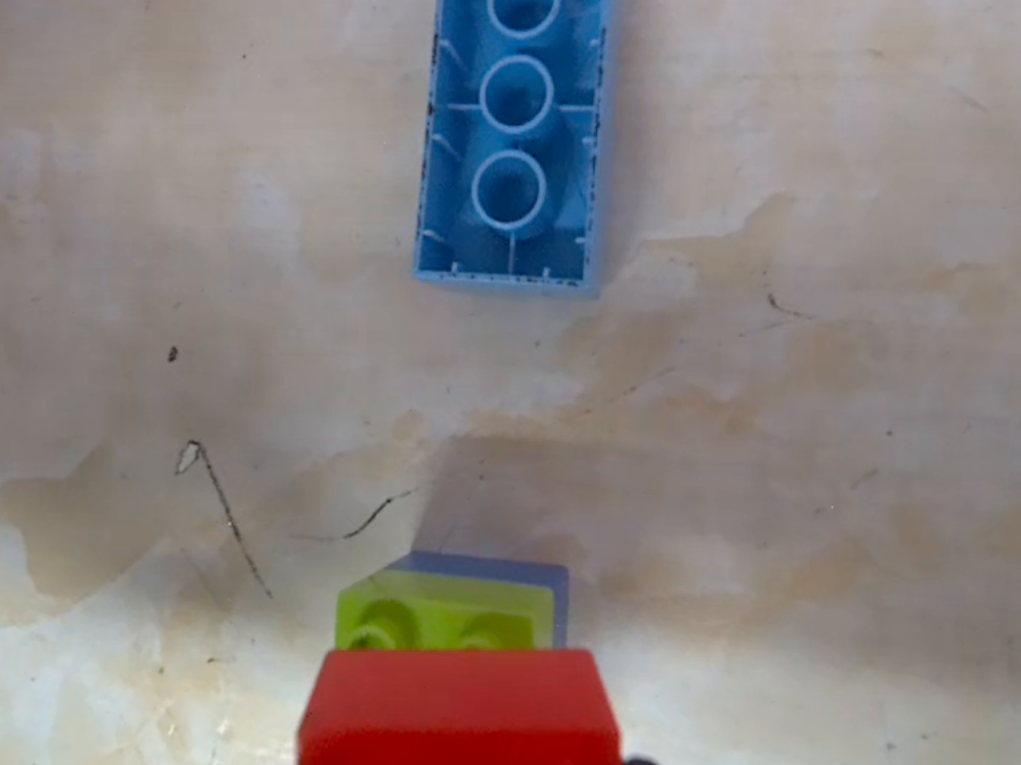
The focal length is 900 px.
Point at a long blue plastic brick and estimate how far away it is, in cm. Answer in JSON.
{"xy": [516, 117], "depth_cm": 16.7}
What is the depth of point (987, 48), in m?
0.161
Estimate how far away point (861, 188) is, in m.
0.165
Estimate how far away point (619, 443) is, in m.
0.171
